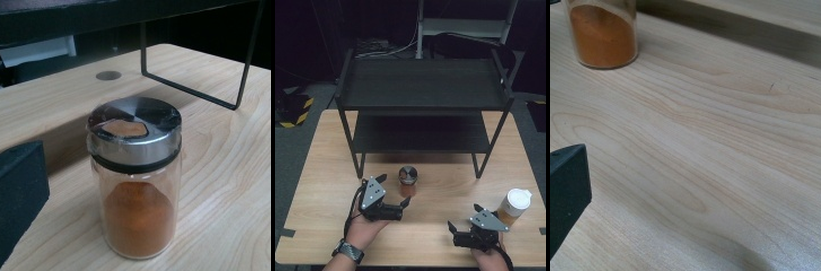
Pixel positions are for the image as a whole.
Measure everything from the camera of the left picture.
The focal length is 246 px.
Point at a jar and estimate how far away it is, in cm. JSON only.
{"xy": [137, 181], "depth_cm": 11.7}
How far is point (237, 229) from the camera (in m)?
0.171
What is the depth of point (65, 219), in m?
0.178
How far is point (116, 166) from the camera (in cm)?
11.4
